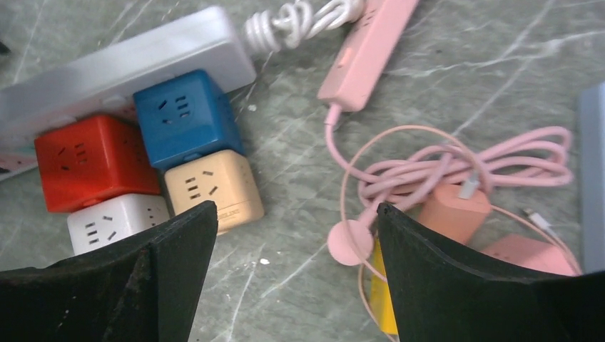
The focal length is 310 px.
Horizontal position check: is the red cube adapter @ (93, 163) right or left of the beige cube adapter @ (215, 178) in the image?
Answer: Left
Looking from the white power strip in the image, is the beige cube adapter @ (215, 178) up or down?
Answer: Down
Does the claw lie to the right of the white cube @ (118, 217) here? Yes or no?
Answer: Yes
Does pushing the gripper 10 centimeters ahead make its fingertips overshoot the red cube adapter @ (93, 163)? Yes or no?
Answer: Yes
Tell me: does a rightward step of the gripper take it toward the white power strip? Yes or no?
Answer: No
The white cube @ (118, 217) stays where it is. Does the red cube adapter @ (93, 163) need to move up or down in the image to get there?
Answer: Down
